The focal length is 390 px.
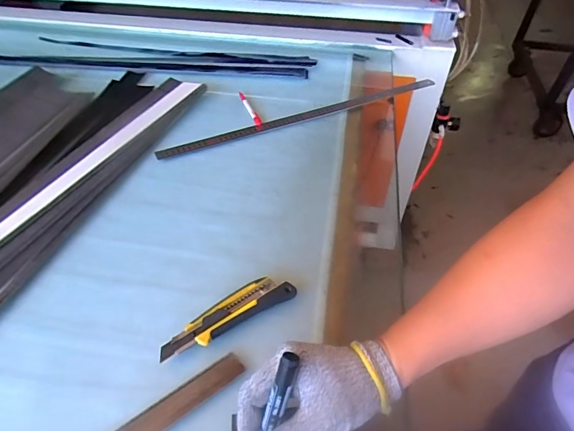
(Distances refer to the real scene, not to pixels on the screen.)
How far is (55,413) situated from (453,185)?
174.2 cm

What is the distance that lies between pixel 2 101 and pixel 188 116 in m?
0.435

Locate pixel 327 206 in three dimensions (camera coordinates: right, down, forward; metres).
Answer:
(0.063, -0.014, 0.607)

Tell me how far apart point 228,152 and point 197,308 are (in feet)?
1.040

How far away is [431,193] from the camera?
175.6 centimetres

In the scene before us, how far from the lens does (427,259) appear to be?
5.239 feet

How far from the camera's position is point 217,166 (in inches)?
26.64

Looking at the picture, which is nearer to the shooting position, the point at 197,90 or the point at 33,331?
the point at 33,331

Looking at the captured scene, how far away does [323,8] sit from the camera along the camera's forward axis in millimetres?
1012

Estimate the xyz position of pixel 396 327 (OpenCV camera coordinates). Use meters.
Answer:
(0.093, 0.095, 0.331)

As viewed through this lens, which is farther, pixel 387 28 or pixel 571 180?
pixel 387 28

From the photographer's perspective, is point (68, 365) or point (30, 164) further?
point (30, 164)

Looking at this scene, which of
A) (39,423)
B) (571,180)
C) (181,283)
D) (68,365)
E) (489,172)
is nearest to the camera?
(571,180)

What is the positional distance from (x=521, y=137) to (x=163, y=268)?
205.4cm

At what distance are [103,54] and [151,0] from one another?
9.65 inches

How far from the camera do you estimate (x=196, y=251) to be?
1.803ft

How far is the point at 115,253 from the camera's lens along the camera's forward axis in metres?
0.548

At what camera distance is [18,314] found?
1.568 feet

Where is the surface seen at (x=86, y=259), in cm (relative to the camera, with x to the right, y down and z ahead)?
(-27.6, 6.1, 53.7)

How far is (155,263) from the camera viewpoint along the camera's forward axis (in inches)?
21.14

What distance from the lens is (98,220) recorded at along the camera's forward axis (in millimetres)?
586

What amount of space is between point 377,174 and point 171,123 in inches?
31.38

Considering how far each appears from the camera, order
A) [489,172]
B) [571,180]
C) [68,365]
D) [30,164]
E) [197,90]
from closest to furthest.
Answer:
[571,180] < [68,365] < [30,164] < [197,90] < [489,172]
